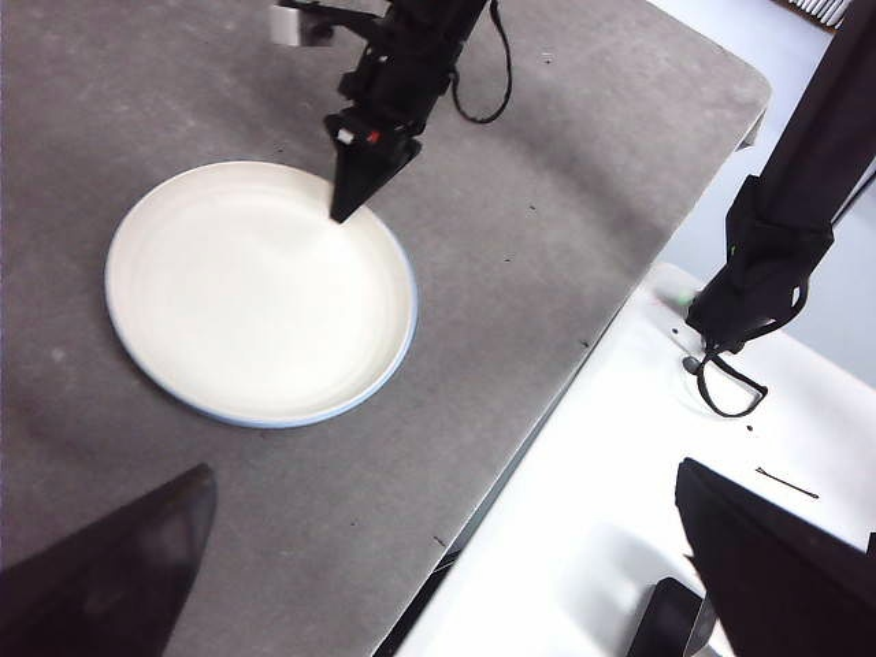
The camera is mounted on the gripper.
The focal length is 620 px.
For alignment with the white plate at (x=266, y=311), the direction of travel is left.
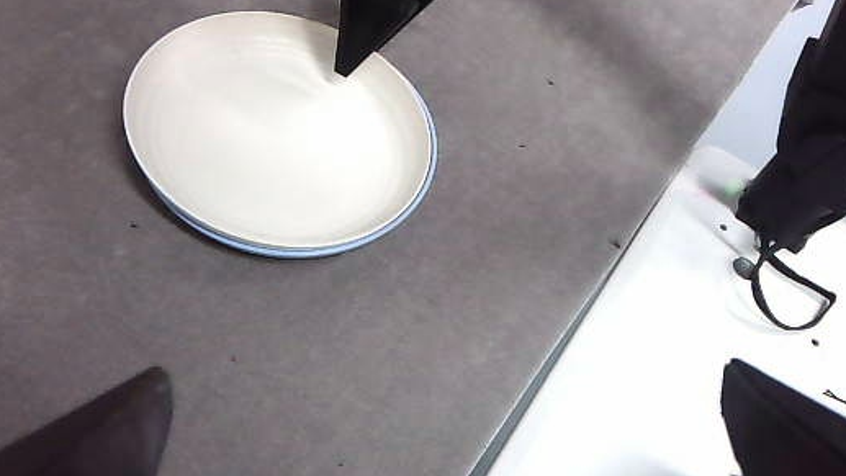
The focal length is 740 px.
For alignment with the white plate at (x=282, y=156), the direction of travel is left.
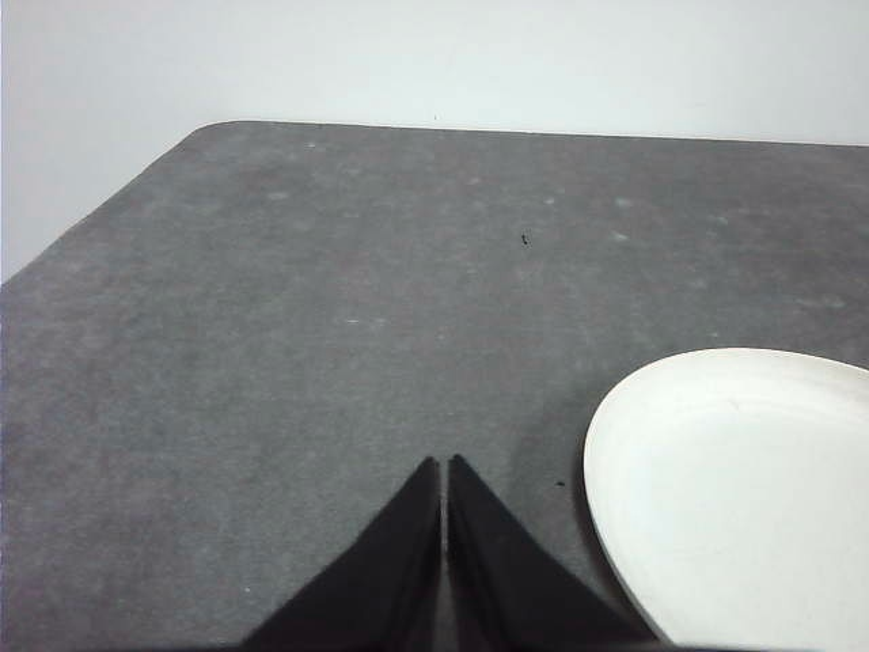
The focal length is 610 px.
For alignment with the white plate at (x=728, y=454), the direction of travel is right.
